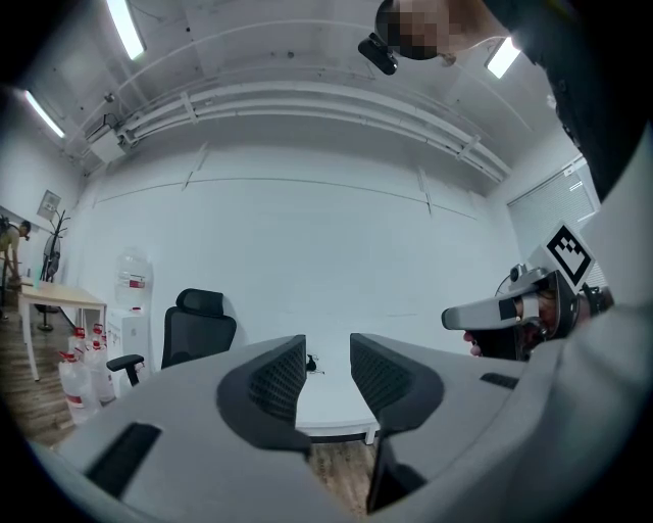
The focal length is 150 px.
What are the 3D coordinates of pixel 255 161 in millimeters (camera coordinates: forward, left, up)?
(1268, 706, 971)

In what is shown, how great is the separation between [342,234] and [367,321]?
0.68 m

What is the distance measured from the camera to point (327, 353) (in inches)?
38.29

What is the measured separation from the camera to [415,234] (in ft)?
4.24

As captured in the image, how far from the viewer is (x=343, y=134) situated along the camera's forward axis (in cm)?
150.6

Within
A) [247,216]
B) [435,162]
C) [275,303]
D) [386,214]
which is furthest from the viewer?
[435,162]

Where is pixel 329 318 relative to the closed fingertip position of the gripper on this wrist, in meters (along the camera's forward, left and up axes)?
(0.926, 0.002, -0.341)

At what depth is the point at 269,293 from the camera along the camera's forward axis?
1.02 meters

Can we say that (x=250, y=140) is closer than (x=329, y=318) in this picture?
No

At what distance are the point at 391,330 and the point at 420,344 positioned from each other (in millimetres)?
323

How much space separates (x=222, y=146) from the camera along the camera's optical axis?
127.9cm

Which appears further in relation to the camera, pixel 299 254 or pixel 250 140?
pixel 250 140

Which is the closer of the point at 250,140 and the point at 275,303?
the point at 275,303

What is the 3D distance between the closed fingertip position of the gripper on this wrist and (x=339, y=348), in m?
1.04

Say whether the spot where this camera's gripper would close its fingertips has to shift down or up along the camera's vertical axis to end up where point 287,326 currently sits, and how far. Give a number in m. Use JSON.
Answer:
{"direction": "down", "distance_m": 0.388}

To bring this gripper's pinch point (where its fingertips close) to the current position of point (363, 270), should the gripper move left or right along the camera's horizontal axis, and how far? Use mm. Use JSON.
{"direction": "right", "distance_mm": 261}

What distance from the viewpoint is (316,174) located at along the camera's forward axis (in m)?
1.30

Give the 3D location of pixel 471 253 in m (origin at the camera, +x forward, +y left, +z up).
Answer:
(1.363, -1.613, 0.087)

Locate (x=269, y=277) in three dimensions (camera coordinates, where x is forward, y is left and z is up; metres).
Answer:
(1.048, 0.412, -0.111)

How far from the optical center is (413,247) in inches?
49.42

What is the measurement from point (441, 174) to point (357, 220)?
151.1 centimetres

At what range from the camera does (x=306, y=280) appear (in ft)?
3.53

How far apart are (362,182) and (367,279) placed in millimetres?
903

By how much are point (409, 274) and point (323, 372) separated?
0.99 metres

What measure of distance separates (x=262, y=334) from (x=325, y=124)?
229.7 centimetres

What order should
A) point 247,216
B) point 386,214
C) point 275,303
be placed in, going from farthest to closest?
point 386,214 > point 247,216 > point 275,303

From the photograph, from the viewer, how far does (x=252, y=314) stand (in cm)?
97.3
